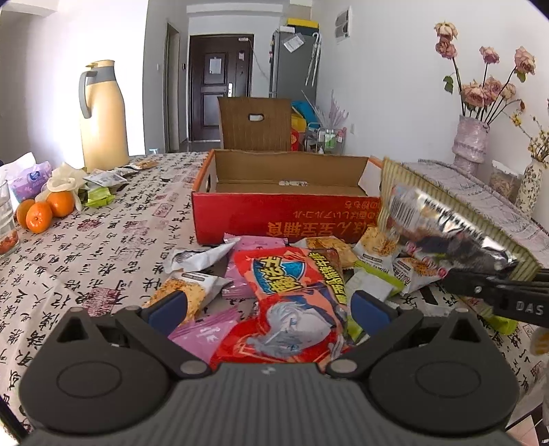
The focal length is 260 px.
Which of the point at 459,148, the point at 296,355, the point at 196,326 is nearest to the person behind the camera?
the point at 296,355

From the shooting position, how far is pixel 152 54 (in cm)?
221.9

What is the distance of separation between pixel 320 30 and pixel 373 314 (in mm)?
3413

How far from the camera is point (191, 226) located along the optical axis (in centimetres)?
35.1

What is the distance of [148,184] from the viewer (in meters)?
0.49

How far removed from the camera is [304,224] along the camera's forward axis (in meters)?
0.31

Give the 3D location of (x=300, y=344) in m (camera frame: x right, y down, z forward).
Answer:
(0.018, 0.067, 0.138)

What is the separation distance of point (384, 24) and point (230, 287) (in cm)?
187.1

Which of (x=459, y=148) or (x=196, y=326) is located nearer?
(x=196, y=326)

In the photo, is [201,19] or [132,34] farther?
[201,19]

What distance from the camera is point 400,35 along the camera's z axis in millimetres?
1052

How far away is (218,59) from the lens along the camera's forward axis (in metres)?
3.85

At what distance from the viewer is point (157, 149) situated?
2937mm

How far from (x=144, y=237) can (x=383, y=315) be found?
1.010ft

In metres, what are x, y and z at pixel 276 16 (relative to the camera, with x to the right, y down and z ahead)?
(0.114, -3.813, 3.427)

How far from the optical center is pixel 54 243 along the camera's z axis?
0.926ft

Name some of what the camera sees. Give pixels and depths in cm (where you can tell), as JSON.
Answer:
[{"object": "yellow thermos", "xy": [103, 117], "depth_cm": 50.8}, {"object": "red cartoon snack bag", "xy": [288, 309], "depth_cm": 15.7}, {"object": "glass", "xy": [5, 220]}, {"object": "packet", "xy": [446, 220], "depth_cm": 17.1}, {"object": "printed tablecloth", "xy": [103, 247], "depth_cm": 28.7}, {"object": "open red cardboard box", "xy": [275, 220], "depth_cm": 30.0}]

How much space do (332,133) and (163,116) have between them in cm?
238.2
